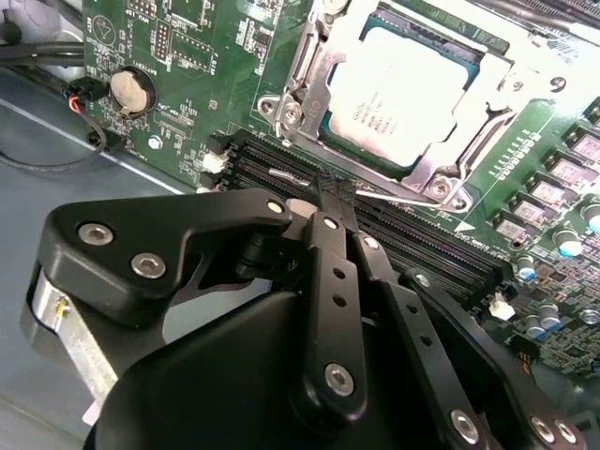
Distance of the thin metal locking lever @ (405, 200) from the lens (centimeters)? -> Roughly 16.5 centimeters.
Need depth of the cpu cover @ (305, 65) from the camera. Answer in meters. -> About 0.144 meters from the camera.
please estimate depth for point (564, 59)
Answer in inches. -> Close to 4.7 inches.
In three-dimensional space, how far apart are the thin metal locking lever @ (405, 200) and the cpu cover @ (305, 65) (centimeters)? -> Best guess: 7.1 centimeters.
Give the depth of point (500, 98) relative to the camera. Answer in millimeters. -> Somewhere near 131 millimeters.
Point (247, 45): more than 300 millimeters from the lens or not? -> No
